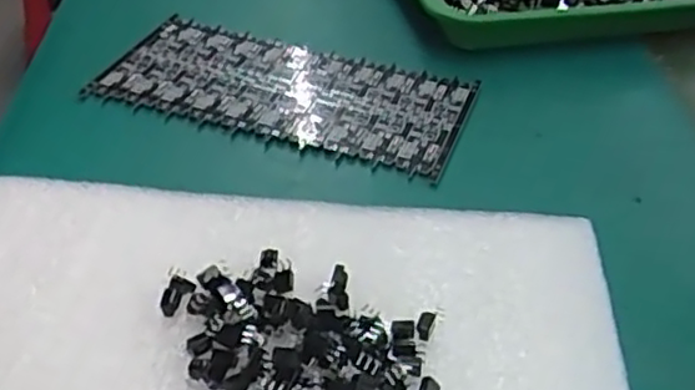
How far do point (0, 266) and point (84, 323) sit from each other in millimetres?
38

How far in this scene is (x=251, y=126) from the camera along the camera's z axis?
0.334 meters

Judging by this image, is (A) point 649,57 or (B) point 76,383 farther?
(A) point 649,57

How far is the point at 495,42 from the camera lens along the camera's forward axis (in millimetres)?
390

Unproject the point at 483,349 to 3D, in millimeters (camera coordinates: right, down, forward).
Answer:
(41, 46, 234)

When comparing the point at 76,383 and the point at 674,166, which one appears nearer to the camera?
the point at 76,383

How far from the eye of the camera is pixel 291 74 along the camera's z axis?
367 mm

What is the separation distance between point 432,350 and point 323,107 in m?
0.147

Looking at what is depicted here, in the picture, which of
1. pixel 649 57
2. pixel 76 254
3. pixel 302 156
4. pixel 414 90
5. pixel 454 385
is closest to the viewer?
pixel 454 385

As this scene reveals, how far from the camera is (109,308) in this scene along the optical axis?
0.810ft

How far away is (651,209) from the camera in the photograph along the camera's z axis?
30.6 centimetres

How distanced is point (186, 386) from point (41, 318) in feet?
0.182

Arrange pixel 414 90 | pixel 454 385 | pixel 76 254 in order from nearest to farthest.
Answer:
pixel 454 385 → pixel 76 254 → pixel 414 90

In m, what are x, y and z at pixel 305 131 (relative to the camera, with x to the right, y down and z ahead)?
(-0.018, -0.027, 0.333)

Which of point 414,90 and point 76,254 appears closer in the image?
point 76,254

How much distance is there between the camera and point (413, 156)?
0.322 meters

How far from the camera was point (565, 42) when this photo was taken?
40.0cm

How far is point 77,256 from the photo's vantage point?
0.864 ft

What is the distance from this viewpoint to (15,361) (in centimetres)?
23.2

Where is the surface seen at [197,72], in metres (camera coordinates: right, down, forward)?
(-0.070, -0.057, 0.366)

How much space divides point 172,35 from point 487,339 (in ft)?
0.782

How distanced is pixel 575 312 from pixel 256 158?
0.484 feet

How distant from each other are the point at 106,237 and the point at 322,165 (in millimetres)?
93
